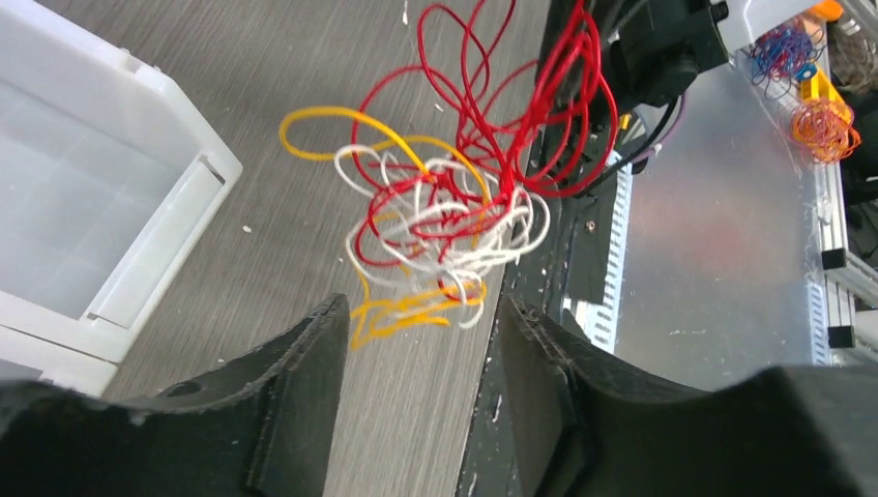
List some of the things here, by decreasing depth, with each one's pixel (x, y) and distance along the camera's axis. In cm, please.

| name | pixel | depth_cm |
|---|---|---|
| orange wire bundle | [824, 126] | 65.7 |
| white plastic bin | [111, 176] | 25.1 |
| white plastic bin | [25, 356] | 17.3 |

